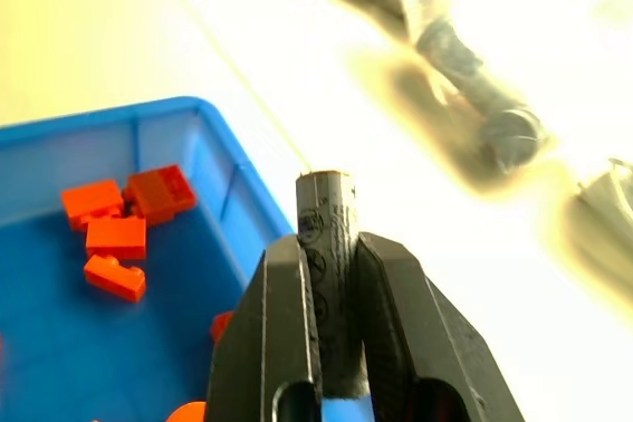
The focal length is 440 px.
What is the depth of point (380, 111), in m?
0.399
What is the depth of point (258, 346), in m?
0.063
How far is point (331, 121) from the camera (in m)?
0.374
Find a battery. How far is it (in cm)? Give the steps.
Pixel: (329, 271)
Edges: (324, 171), (339, 397)
Apparent size = √((339 - 324)² + (397 - 171)²) = 226 px
Actual size ≈ 4.7 cm
Depth = focal length × actual size / apparent size = 440 × 4.7 / 226 = 9.2 cm
